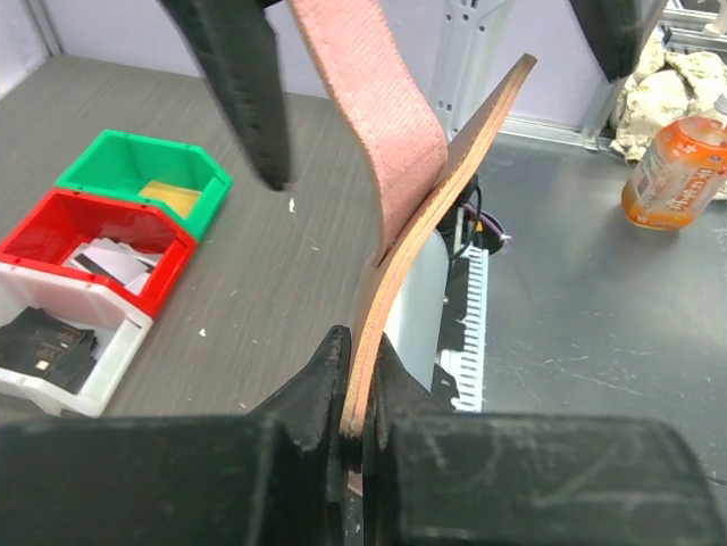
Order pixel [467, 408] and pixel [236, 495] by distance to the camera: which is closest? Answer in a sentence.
Looking at pixel [467, 408] and pixel [236, 495], the camera sits closer to pixel [236, 495].
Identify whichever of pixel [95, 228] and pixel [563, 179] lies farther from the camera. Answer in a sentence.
Given pixel [95, 228] and pixel [563, 179], the farther one from the lens is pixel [563, 179].
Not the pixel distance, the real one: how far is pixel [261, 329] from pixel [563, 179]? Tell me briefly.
Straight-line distance, pixel [261, 329] to pixel [563, 179]: 535 mm.
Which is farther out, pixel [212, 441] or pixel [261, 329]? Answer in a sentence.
Between pixel [212, 441] and pixel [261, 329], the object deeper in the scene is pixel [261, 329].
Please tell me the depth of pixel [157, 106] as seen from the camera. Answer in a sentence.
From where the picture was taken, pixel [157, 106] is about 847 mm away.
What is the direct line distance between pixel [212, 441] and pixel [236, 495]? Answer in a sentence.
The real-world distance between pixel [212, 441] and pixel [236, 495] is approximately 4 mm.
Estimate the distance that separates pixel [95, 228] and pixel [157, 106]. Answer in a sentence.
The distance from pixel [95, 228] to pixel [157, 106] is 319 mm.
